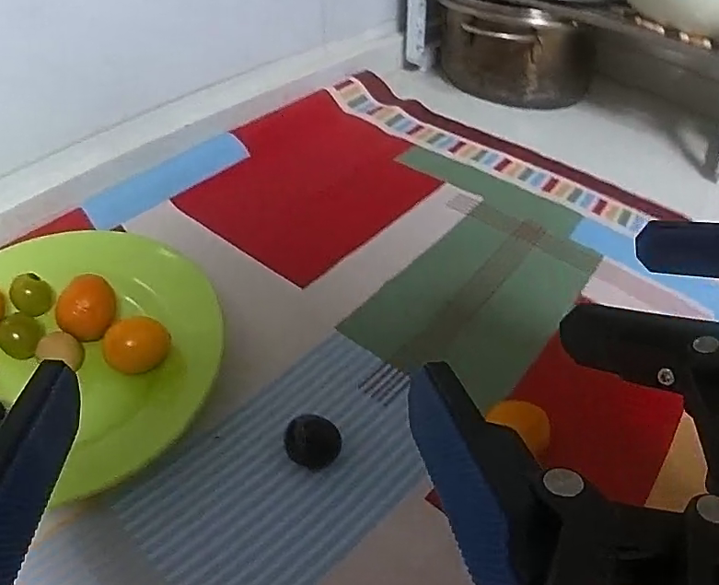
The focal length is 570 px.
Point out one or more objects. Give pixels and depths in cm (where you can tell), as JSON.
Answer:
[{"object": "lime green plate", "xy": [148, 427], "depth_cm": 26.3}, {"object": "loose orange", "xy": [522, 419]}, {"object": "loose dark fruit", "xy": [311, 439], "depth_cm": 25.7}]

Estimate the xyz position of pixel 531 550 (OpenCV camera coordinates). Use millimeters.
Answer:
(26, 37, 72)

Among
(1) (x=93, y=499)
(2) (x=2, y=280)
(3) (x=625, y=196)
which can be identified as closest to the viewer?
(1) (x=93, y=499)

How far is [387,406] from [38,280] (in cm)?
22.7

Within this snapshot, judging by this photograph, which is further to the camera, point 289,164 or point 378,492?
point 289,164

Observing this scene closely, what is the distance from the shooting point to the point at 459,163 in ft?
1.60

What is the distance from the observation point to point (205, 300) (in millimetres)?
325

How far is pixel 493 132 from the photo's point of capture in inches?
21.26

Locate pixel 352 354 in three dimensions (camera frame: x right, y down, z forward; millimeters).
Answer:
(-4, 35, 325)

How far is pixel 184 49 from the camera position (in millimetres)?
423

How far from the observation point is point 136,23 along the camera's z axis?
0.37 meters

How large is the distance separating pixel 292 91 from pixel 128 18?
0.19 metres

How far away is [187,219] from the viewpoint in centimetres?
41.3

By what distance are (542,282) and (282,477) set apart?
0.22 metres

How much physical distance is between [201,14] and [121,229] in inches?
7.67

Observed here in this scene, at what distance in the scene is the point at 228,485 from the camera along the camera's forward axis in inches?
10.13

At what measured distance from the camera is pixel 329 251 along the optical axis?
0.39 m

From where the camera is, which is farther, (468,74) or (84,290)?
(468,74)
